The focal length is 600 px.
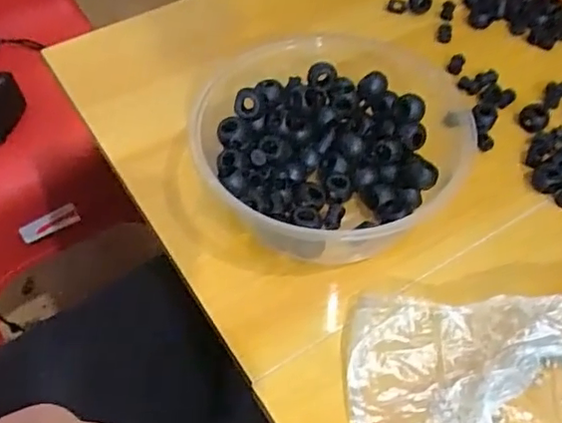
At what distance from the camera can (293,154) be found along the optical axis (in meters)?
0.342

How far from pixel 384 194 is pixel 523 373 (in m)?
0.114

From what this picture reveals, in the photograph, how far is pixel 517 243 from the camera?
332mm

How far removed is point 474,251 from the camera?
0.328 metres

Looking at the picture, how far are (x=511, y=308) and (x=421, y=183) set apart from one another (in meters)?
0.079

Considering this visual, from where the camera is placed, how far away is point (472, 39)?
433 millimetres

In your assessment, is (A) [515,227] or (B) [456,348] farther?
(A) [515,227]

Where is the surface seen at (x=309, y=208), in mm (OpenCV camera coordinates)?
(16, -2, 332)

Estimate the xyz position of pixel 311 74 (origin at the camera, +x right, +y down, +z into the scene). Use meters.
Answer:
(0.018, -0.080, 0.349)

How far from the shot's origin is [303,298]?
1.023 ft

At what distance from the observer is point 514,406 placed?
0.274 meters

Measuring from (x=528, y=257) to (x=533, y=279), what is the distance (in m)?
0.013

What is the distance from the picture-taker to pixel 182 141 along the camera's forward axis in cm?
37.3

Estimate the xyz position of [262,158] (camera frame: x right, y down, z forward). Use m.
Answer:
(-0.010, -0.030, 0.333)

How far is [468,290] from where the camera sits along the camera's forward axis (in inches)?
12.32

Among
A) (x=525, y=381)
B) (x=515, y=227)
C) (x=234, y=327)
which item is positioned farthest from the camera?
(x=515, y=227)

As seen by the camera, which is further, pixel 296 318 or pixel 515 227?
pixel 515 227

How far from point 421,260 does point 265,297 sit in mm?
86

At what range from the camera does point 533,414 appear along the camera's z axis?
0.890 ft

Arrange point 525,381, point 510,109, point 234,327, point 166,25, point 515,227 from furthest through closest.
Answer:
point 166,25
point 510,109
point 515,227
point 234,327
point 525,381

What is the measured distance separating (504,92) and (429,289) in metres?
0.157

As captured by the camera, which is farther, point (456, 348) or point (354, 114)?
point (354, 114)

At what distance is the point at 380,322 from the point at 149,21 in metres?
0.291
